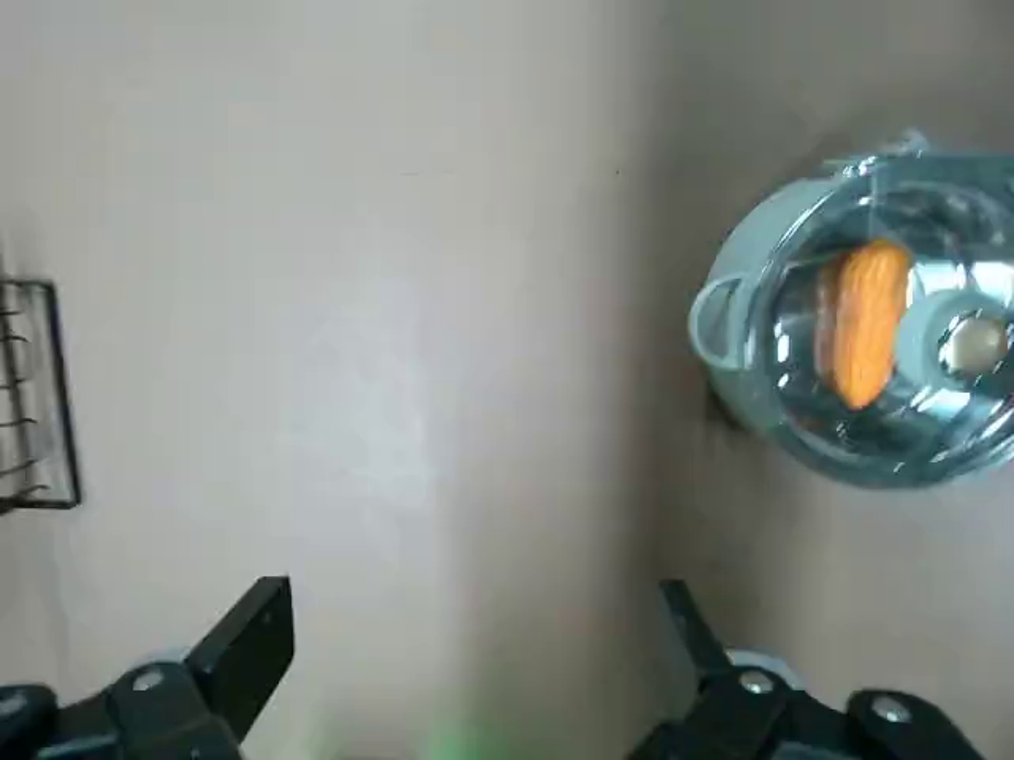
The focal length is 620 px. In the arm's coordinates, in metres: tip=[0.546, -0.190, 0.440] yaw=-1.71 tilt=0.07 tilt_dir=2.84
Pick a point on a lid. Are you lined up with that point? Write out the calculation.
Lid: pixel (881, 320)
Spot straight below the gripper: (514, 352)
Error right in the image ≈ 0.285 m
Error up in the image ≈ 0.041 m
Image right, in the arm's axes = (cos(yaw), sin(yaw)) = (cos(-1.71), sin(-1.71)) = (-0.139, -0.990)
Image up, in the arm's axes = (-sin(yaw), cos(yaw)) = (0.990, -0.139)
Move = error right × image right + error up × image up = 0.285 × (-0.139, -0.990) + 0.041 × (0.990, -0.139) = (0.001, -0.288) m
Goal = tip + move = (0.546, -0.190) + (0.001, -0.288) = (0.547, -0.478) m
Distance to move = √(0.001² + (-0.288)²) = 0.288 m
Lined up (within 0.02 m)? 0.288 ≥ 0.02, so no
